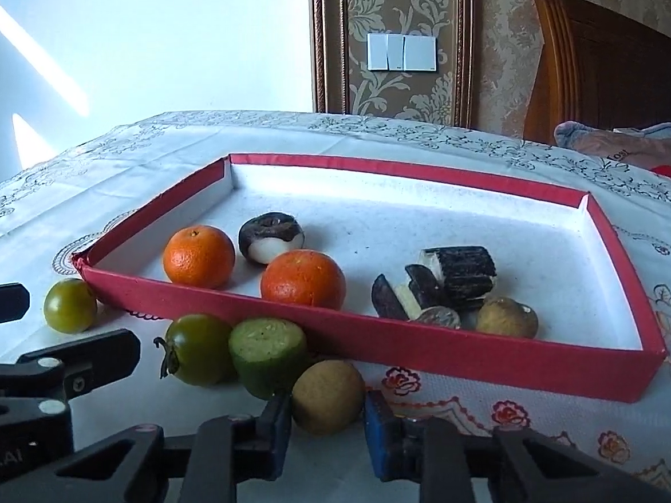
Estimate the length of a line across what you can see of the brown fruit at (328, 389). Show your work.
Real size ~ 2.6 cm
Edges: (328, 360), (328, 435)
Size in the image = 435 - 360 = 75 px
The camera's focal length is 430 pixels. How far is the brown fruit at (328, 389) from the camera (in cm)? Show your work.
Distance from the camera = focal length * real size / size in the image = 430 * 2.6 / 75 = 14.9 cm
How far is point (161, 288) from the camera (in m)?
0.210
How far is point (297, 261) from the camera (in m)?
0.216
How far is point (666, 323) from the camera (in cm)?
21.0
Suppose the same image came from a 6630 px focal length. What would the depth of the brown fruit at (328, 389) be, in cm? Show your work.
Distance from the camera = focal length * real size / size in the image = 6630 * 2.6 / 75 = 229.8 cm
